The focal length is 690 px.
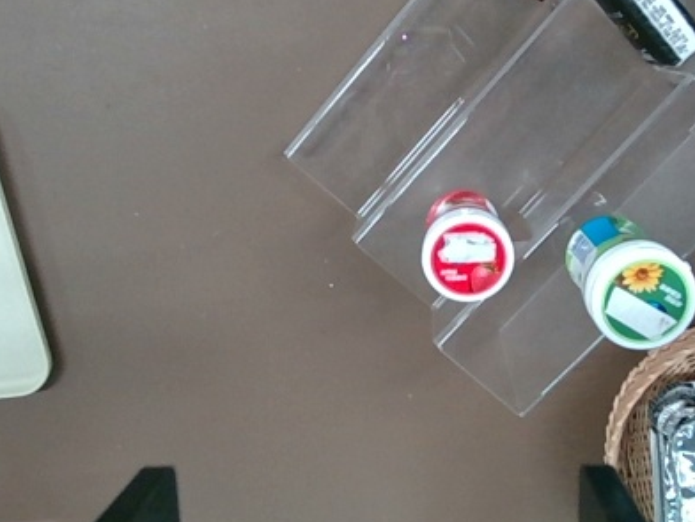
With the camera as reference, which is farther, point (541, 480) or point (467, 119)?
point (541, 480)

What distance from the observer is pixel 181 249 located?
23.82 inches

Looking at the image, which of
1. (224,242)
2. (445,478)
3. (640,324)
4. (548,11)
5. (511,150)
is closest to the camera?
(640,324)

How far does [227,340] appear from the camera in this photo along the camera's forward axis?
625mm

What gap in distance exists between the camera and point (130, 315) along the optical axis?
0.63m

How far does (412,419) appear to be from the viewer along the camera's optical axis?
626mm

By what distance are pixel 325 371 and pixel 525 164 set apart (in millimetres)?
254

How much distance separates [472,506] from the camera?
64.5 centimetres

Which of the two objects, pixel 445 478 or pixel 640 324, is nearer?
pixel 640 324

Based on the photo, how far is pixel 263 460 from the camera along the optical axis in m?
0.66

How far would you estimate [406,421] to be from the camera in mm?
627

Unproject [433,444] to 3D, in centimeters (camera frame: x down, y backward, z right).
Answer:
(16.9, -63.1, 8.0)

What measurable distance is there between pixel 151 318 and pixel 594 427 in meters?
0.41

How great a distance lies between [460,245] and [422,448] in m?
0.30

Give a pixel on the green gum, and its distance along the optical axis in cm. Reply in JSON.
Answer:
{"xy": [633, 284], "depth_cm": 32.9}

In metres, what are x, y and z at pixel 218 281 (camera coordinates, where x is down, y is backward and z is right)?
(0.017, -0.610, -0.110)

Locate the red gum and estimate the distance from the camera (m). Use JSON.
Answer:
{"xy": [468, 251], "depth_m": 0.397}

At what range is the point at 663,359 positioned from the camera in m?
0.53

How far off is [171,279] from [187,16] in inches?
8.67
